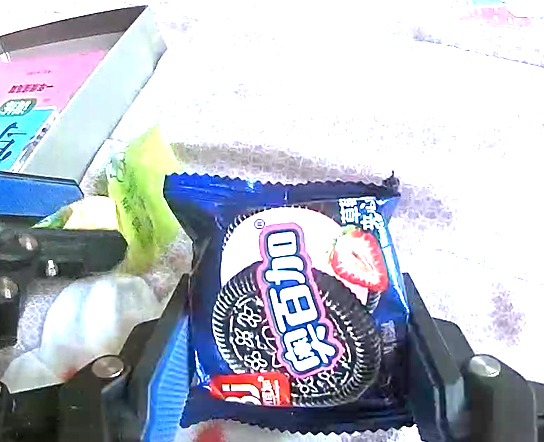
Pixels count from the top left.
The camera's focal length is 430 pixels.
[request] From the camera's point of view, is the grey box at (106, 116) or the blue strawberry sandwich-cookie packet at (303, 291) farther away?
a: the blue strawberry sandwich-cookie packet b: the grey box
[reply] b
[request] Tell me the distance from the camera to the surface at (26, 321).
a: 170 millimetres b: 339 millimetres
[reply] a
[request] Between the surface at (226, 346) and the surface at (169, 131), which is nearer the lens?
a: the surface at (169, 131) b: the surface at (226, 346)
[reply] b
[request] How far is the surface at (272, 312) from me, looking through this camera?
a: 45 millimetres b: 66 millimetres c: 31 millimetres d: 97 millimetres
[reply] d
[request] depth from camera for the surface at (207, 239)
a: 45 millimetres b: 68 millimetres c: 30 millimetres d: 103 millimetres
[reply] d
